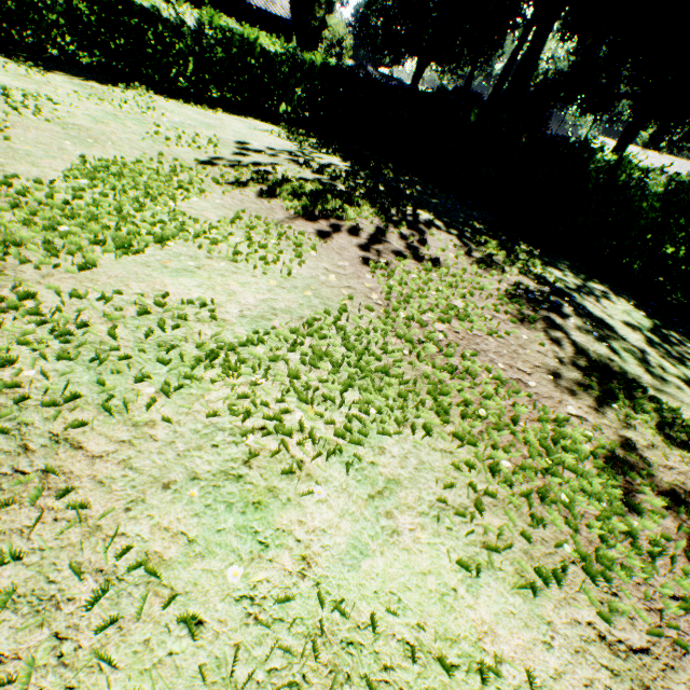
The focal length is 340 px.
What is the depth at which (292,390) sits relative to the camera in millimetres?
2742

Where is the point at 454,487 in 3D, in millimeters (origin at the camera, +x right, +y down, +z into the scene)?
(775, 1012, 2443)

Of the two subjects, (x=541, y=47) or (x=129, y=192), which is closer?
(x=129, y=192)

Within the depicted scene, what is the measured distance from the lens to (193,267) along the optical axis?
3703 mm

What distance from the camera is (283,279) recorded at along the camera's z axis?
4.01 m

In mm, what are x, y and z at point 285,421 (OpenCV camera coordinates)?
(-437, 555, 2518)

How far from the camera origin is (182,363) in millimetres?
2561

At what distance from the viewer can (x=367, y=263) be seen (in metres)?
5.01

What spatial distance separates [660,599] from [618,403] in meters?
2.27

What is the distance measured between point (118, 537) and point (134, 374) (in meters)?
1.09

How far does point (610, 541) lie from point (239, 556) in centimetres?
243

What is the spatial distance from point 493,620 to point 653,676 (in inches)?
34.0

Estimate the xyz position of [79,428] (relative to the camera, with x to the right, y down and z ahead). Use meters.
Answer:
(-1.56, 0.49, 2.03)

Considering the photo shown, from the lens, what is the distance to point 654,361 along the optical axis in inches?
195

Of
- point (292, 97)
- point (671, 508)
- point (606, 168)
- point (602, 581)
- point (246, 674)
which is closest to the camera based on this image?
point (246, 674)

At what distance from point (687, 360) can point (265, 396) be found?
21.2ft

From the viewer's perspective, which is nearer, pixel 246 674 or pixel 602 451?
pixel 246 674

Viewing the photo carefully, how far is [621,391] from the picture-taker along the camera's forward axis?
412 cm

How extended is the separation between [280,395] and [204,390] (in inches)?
21.8

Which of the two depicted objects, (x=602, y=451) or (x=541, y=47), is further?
(x=541, y=47)

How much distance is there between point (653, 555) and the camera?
234 centimetres

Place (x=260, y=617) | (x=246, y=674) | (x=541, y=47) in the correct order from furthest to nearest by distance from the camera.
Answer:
1. (x=541, y=47)
2. (x=260, y=617)
3. (x=246, y=674)

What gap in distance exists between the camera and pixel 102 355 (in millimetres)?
2447
